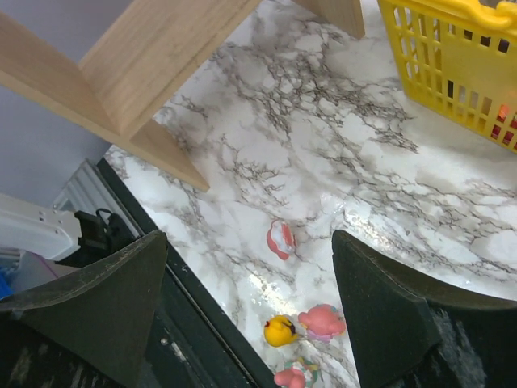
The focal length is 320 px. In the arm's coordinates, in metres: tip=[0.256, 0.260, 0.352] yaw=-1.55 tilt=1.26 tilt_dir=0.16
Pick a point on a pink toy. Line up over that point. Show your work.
Pink toy: at (321, 321)
Spot straight below the gripper: (351, 287)
Error right in the image ≈ -0.033 m
Error up in the image ≈ -0.042 m
Image right, in the arm's axes = (cos(yaw), sin(yaw)) = (cos(-1.55), sin(-1.55)) = (0.021, -1.000)
Image up, in the arm's axes = (-sin(yaw), cos(yaw)) = (1.000, 0.021)
Move = error right · image right + error up · image up = -0.033 · (0.021, -1.000) + (-0.042) · (1.000, 0.021) = (-0.043, 0.032) m
New position = tip + move = (0.256, 0.260) + (-0.043, 0.032) = (0.213, 0.292) m
Length of the move = √((-0.043)² + 0.032²) = 0.054 m
Lined up to begin with (within 0.02 m)? 0.054 ≥ 0.02, so no
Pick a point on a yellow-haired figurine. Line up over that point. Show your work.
Yellow-haired figurine: at (279, 329)
Spot straight below the gripper: (351, 287)
Error right in the image ≈ -0.091 m
Error up in the image ≈ -0.052 m
Image right, in the arm's axes = (cos(yaw), sin(yaw)) = (cos(-1.55), sin(-1.55)) = (0.021, -1.000)
Image up, in the arm's axes = (-sin(yaw), cos(yaw)) = (1.000, 0.021)
Move = error right · image right + error up · image up = -0.091 · (0.021, -1.000) + (-0.052) · (1.000, 0.021) = (-0.054, 0.090) m
New position = tip + move = (0.256, 0.260) + (-0.054, 0.090) = (0.202, 0.350) m
Length of the move = √((-0.054)² + 0.090²) = 0.105 m
Lined up to begin with (within 0.02 m)? 0.105 ≥ 0.02, so no
